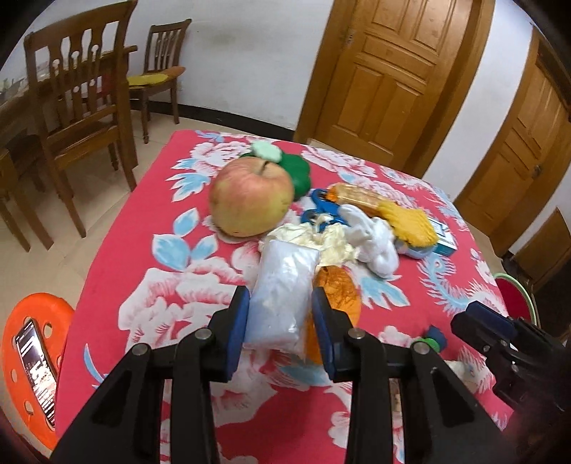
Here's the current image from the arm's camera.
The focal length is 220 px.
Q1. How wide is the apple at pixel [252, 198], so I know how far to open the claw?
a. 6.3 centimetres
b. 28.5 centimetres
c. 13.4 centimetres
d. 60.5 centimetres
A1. a

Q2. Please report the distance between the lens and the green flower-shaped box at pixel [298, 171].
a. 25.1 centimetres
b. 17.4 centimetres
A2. a

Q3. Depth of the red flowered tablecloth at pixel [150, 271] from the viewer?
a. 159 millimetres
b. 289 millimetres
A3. a

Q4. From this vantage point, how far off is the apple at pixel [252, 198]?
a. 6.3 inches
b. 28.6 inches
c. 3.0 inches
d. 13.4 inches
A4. a

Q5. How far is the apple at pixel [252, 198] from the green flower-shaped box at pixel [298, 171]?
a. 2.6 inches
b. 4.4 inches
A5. b

